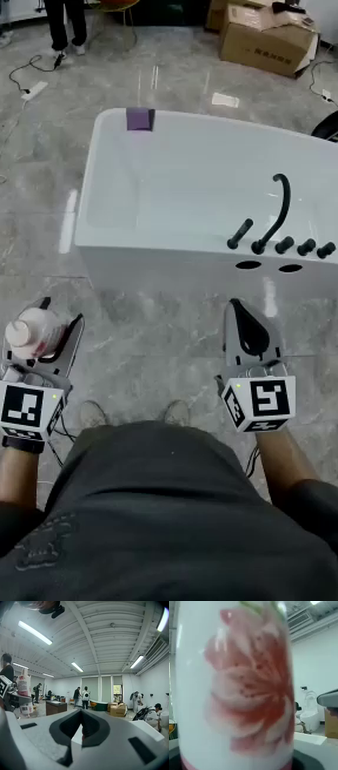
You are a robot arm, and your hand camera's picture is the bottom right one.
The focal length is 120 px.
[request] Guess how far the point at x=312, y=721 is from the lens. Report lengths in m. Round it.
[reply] I'd say 2.7 metres.
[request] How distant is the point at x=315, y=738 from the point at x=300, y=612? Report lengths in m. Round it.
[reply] They're about 2.6 metres apart.
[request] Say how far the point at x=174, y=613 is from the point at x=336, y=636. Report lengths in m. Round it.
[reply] About 3.8 metres, straight-line.
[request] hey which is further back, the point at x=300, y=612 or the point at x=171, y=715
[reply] The more distant is the point at x=171, y=715.
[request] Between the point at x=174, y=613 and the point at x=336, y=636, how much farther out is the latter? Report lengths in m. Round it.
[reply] About 1.2 metres further away.
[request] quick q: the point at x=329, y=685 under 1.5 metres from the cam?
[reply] No.
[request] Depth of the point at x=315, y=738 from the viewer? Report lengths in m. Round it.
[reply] Close to 1.3 metres.
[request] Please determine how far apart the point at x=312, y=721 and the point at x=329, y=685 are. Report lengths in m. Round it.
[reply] approx 1.1 metres
